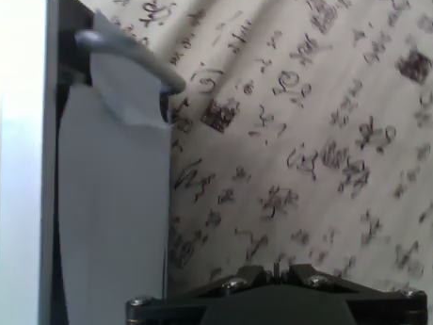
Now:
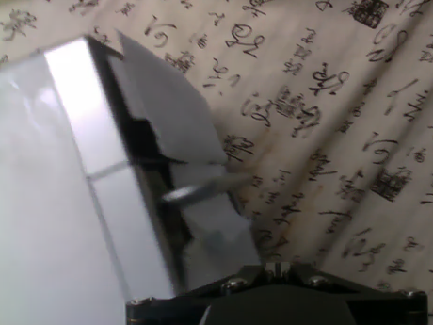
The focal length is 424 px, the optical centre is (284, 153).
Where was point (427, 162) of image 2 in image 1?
[255, 94]
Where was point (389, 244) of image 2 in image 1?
[217, 174]
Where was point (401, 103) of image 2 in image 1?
[227, 34]
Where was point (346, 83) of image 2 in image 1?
[174, 13]
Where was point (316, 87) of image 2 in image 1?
[147, 18]
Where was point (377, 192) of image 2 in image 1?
[208, 123]
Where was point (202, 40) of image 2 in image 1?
out of view
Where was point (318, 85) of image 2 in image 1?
[149, 16]
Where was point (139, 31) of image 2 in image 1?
out of view
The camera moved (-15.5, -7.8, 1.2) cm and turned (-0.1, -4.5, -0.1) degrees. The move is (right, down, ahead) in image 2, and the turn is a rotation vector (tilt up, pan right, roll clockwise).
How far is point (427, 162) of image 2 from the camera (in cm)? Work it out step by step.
In image 1: (255, 94)
Lens distortion: small
With the camera's turn undone = (255, 94) rotated by (0.1, 4.5, 0.1) degrees = (288, 93)
Disparity in x = 288 - 427 = -139 px
Pixels from centre = 288 - 284 = 4 px
Depth = (focal length * move right - pixels from centre * move ahead) / disparity = (424 * (-15.5) - 4 * 1.2) / (-139) = (-6572 - 4.8) / (-139) = -6576.8 / (-139) = 47.3 cm
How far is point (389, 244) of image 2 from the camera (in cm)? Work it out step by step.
In image 1: (217, 174)
Lens distortion: small
With the camera's turn undone = (217, 174) rotated by (0.1, 4.5, 0.1) degrees = (251, 173)
Disparity in x = 251 - 389 = -138 px
Pixels from centre = 251 - 284 = -33 px
Depth = (focal length * move right - pixels from centre * move ahead) / disparity = (424 * (-15.5) - (-33) * 1.2) / (-138) = (-6572 - (-39.6)) / (-138) = -6532.4 / (-138) = 47.3 cm
